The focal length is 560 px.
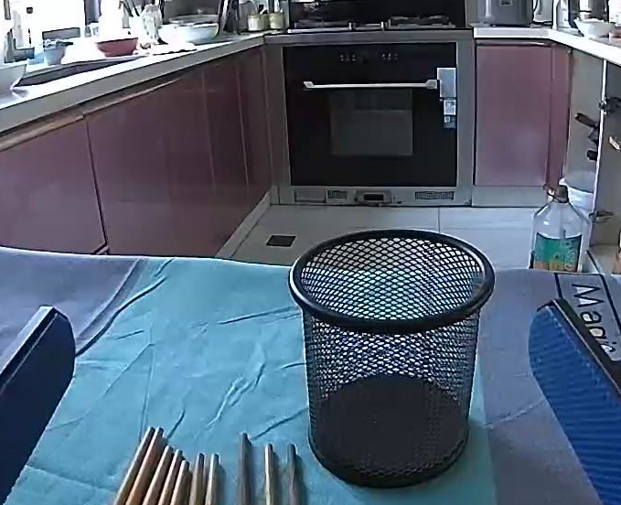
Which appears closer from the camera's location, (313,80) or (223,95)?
(223,95)

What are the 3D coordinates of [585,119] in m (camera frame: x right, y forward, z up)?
(0.995, 1.808, 0.444)

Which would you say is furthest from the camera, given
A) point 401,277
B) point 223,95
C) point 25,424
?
point 223,95

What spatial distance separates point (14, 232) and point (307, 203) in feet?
5.691

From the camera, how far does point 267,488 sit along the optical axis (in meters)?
0.244

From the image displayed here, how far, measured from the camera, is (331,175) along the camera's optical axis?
8.130 feet

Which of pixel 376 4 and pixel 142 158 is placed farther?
pixel 376 4

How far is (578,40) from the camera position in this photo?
1.578 metres

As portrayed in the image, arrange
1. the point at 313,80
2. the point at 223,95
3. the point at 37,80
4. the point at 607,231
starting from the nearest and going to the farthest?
the point at 37,80, the point at 607,231, the point at 223,95, the point at 313,80

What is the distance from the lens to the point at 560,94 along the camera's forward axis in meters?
2.055

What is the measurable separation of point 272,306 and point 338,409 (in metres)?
0.167

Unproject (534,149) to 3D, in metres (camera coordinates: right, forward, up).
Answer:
(0.962, 2.244, 0.414)

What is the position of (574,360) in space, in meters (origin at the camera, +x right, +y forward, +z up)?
(0.051, 0.100, -0.023)

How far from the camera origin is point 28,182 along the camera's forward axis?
94.0 cm

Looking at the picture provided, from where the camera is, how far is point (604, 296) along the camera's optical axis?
0.357 meters

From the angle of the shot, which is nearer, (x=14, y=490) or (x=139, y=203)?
(x=14, y=490)

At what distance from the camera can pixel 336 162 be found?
2.447m

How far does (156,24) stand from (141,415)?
2.105 m

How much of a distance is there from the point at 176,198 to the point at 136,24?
0.905m

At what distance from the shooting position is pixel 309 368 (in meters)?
0.248

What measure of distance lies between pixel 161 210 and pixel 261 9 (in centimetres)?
151.9

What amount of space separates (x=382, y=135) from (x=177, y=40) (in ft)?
3.116

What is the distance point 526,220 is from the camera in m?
2.229
